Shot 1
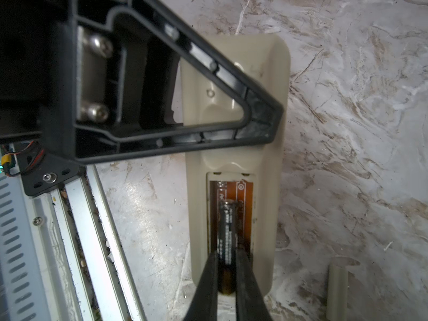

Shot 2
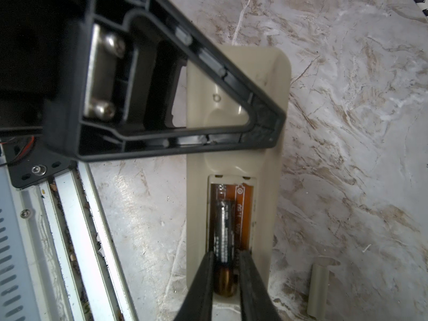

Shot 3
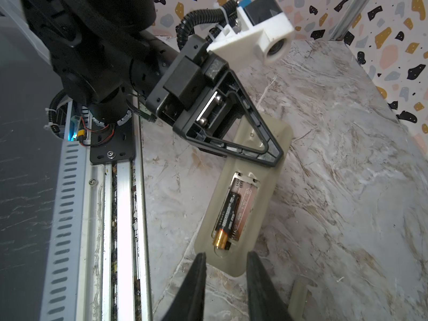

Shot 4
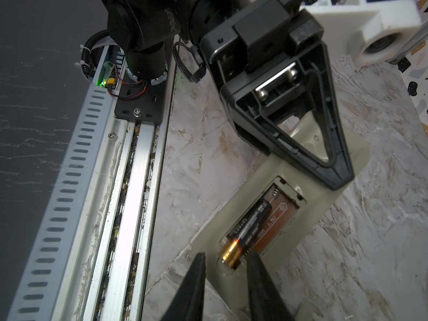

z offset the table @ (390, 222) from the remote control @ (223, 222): 22.8 centimeters
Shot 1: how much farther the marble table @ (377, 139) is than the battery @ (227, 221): 17.4 centimeters
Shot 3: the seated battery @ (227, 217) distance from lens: 14.9 centimeters
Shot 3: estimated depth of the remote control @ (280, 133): 15.2 centimeters
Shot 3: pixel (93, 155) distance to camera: 33.5 centimeters
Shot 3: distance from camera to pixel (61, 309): 25.3 centimeters
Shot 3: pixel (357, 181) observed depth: 39.1 centimeters
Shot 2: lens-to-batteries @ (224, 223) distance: 9.2 centimeters
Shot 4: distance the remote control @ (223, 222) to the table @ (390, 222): 43.5 centimeters
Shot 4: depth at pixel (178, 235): 26.4 centimeters
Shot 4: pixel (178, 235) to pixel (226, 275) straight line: 16.7 centimeters
